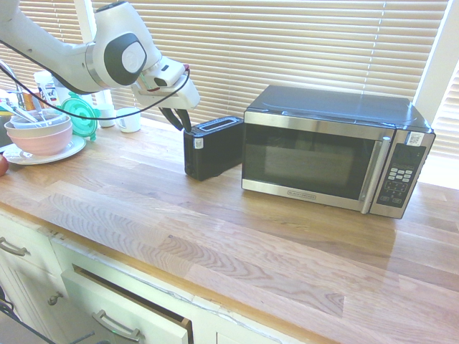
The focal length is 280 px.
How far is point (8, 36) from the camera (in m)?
0.445
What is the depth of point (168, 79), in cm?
61.6
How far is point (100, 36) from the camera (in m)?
0.529
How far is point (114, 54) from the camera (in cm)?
51.4
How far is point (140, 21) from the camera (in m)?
0.578
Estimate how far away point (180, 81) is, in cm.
64.2
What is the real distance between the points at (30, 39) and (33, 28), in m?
0.021
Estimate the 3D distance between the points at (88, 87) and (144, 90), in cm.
16.8
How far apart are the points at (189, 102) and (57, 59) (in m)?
0.271
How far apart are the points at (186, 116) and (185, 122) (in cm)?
1.7
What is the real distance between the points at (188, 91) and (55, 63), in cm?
26.4
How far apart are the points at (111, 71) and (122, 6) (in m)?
0.134
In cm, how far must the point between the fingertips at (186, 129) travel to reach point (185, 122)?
5.2
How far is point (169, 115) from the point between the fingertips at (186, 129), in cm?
6.4
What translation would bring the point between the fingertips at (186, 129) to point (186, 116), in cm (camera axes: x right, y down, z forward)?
0.9, -2.5, -6.0
